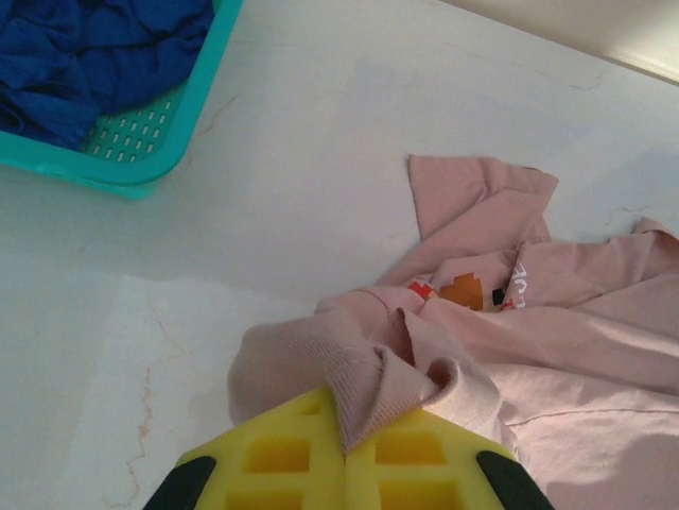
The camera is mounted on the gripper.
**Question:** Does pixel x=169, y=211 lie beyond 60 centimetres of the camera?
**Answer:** No

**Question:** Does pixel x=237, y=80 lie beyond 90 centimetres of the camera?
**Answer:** No

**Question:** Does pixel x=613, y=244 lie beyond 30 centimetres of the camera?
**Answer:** Yes

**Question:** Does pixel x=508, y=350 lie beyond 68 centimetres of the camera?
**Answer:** No

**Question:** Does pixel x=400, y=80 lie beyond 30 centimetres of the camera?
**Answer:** Yes

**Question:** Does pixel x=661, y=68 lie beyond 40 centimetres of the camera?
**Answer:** Yes

